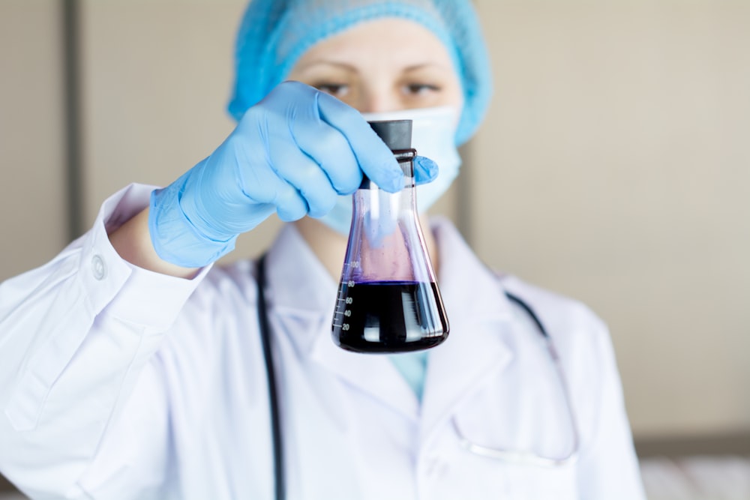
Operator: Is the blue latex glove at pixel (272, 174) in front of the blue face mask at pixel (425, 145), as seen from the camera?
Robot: Yes.
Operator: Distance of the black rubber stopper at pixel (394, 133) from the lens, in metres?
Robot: 0.620 metres.
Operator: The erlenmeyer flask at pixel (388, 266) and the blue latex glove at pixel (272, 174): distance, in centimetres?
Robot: 8.4 centimetres.
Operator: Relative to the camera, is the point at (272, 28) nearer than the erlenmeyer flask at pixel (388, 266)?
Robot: No.
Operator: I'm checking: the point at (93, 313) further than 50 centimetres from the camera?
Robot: Yes.
